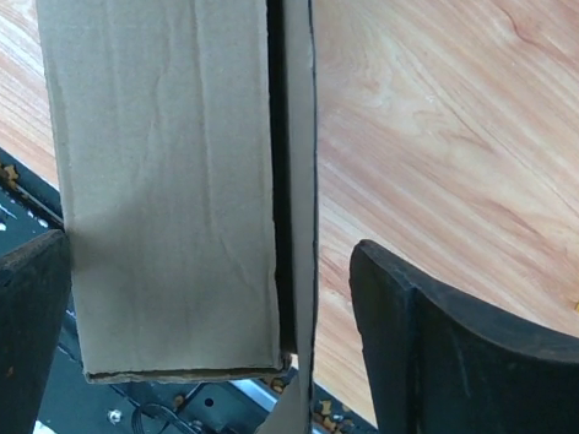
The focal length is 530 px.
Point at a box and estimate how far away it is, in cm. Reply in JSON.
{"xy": [162, 135], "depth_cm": 14.0}
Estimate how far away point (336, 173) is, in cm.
32.5
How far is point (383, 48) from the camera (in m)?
0.31
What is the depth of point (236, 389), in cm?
35.1
